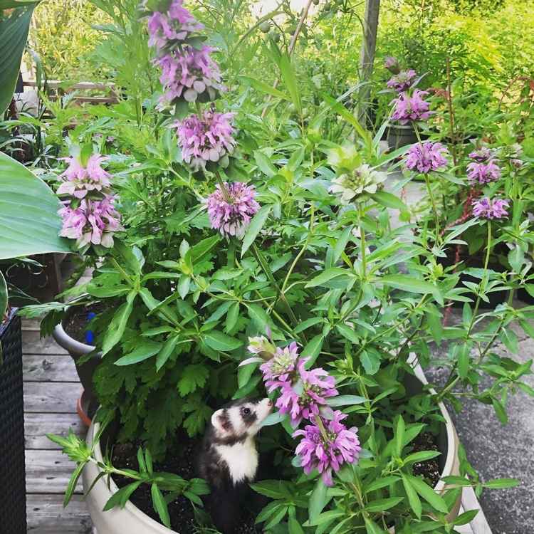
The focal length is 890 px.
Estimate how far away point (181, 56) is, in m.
0.83
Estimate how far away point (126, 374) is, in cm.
115.4
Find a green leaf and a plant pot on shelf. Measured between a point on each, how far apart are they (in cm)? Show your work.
Green leaf: at (117, 325), depth ~ 103.8 cm
Plant pot on shelf: at (82, 370), depth ~ 155.6 cm
Gap in the image plane ~ 18.7 cm
Depth gap = 155.6 - 103.8 = 51.8 cm
Distance = sqrt(gap in the image plane**2 + depth gap**2) = sqrt(18.7**2 + 51.8**2) = 55.1 cm
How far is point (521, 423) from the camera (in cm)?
182.0
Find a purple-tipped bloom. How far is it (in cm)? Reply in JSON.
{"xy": [327, 446], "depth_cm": 86.5}
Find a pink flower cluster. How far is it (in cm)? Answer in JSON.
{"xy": [310, 408], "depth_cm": 84.7}
